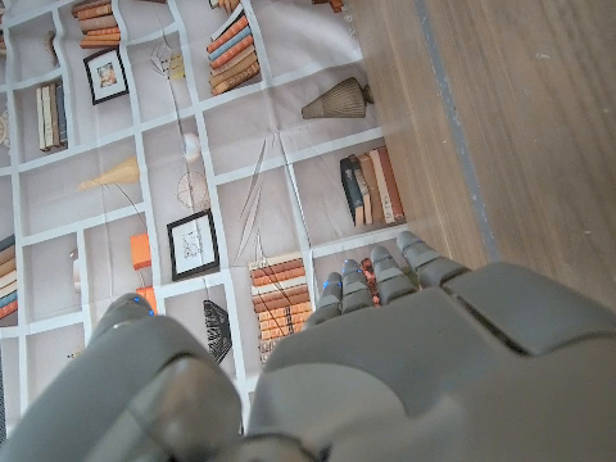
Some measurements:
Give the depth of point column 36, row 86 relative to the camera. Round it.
The depth is 27 in.
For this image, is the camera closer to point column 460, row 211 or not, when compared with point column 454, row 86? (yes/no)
no
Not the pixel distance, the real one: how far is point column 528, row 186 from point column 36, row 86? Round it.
Best guess: 38 in.
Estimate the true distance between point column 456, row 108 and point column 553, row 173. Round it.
They're about 4 in apart.
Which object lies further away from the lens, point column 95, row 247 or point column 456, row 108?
Point column 95, row 247 is further away.
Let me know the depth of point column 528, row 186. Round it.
That's 7 in.
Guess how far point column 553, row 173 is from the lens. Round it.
About 6 in.
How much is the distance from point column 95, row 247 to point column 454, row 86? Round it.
They're about 26 in apart.
